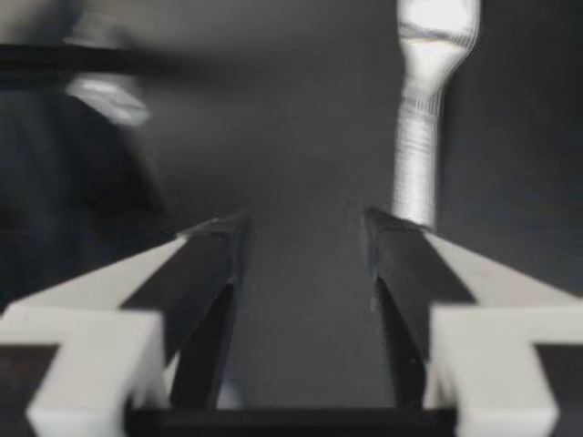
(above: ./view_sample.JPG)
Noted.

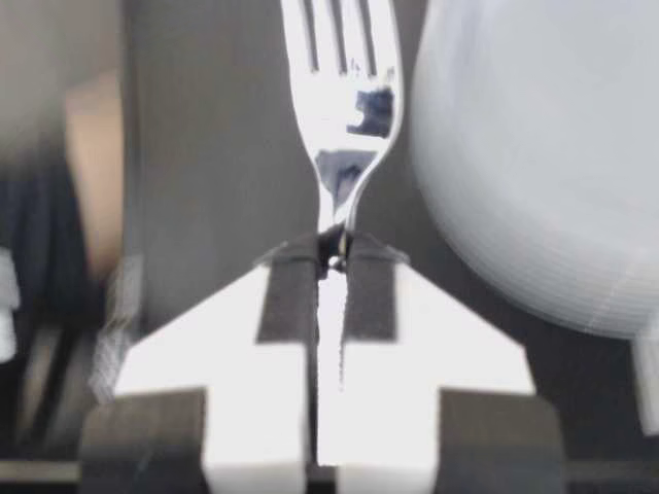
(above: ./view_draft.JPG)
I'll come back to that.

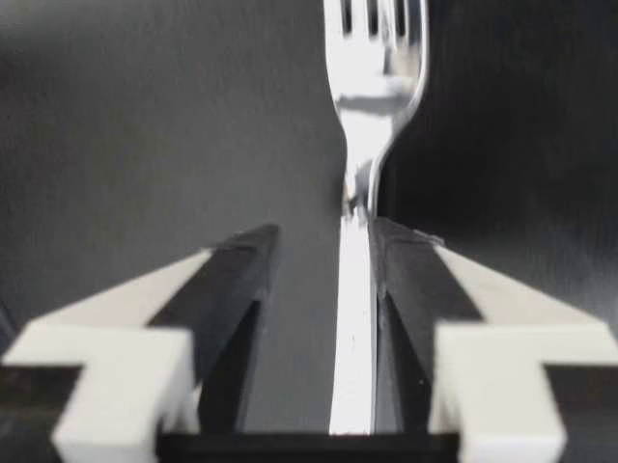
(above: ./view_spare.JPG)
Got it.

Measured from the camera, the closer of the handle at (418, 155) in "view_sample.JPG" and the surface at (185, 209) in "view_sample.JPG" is the handle at (418, 155) in "view_sample.JPG".
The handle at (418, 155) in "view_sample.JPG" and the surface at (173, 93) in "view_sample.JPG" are 0.161 meters apart.
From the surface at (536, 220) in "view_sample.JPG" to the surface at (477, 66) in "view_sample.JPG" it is 0.063 meters.
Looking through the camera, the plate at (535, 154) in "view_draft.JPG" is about 0.347 meters away.
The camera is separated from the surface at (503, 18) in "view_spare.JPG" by 0.132 meters.
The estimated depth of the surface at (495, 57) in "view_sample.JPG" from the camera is 0.217 meters.
